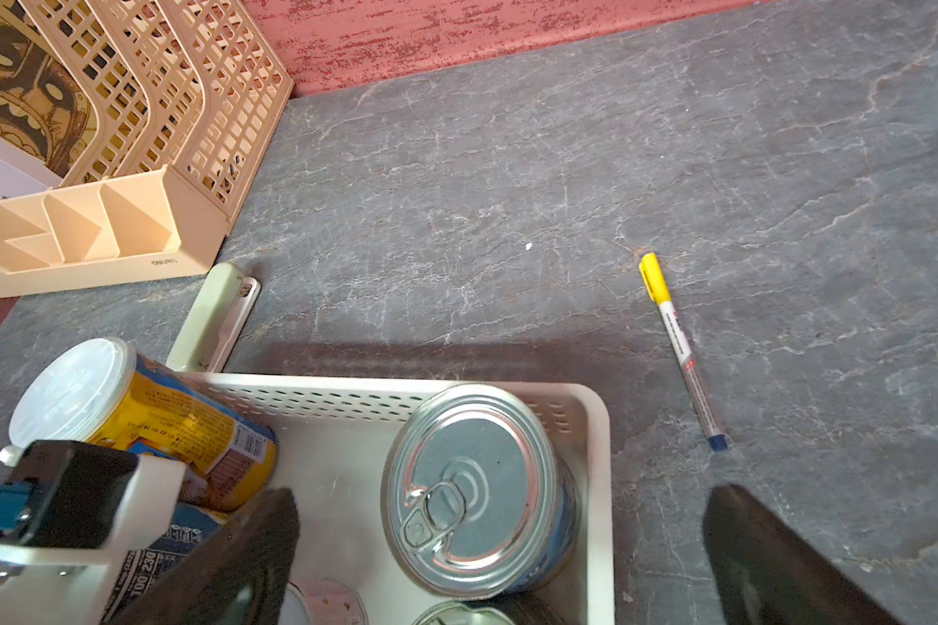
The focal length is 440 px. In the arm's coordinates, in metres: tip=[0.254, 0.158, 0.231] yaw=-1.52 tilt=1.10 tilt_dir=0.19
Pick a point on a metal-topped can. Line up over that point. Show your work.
Metal-topped can: at (481, 509)
Where the gripper would land: (594, 568)
Error right in the image ≈ -0.038 m
Error up in the image ≈ 0.017 m
Image right, in the arm's axes = (cos(yaw), sin(yaw)) = (cos(-1.52), sin(-1.52)) = (0.051, -0.999)
Image up, in the arm's axes = (-sin(yaw), cos(yaw)) = (0.999, 0.051)
Move = error right × image right + error up × image up = -0.038 × (0.051, -0.999) + 0.017 × (0.999, 0.051) = (0.015, 0.039) m
Target = tip + move = (0.254, 0.158) + (0.015, 0.039) = (0.269, 0.197) m
Length of the move = √(0.015² + 0.039²) = 0.042 m
Lined up already (within 0.02 m)? 0.042 ≥ 0.02, so no
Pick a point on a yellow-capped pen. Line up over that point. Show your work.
Yellow-capped pen: at (652, 274)
Where the gripper would land: (594, 568)
Error right in the image ≈ 0.068 m
Error up in the image ≈ 0.180 m
Image right, in the arm's axes = (cos(yaw), sin(yaw)) = (cos(-1.52), sin(-1.52)) = (0.051, -0.999)
Image up, in the arm's axes = (-sin(yaw), cos(yaw)) = (0.999, 0.051)
Move = error right × image right + error up × image up = 0.068 × (0.051, -0.999) + 0.180 × (0.999, 0.051) = (0.183, -0.059) m
Target = tip + move = (0.254, 0.158) + (0.183, -0.059) = (0.437, 0.099) m
Length of the move = √(0.183² + (-0.059)²) = 0.192 m
Lined up already (within 0.02 m)? 0.192 ≥ 0.02, so no
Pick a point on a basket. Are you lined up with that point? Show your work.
Basket: at (350, 441)
Where the gripper would land: (594, 568)
Error right in the image ≈ -0.178 m
Error up in the image ≈ 0.079 m
Image right, in the arm's axes = (cos(yaw), sin(yaw)) = (cos(-1.52), sin(-1.52)) = (0.051, -0.999)
Image up, in the arm's axes = (-sin(yaw), cos(yaw)) = (0.999, 0.051)
Move = error right × image right + error up × image up = -0.178 × (0.051, -0.999) + 0.079 × (0.999, 0.051) = (0.070, 0.182) m
Target = tip + move = (0.254, 0.158) + (0.070, 0.182) = (0.324, 0.340) m
Length of the move = √(0.070² + 0.182²) = 0.195 m
Lined up (within 0.02 m)? 0.195 ≥ 0.02, so no
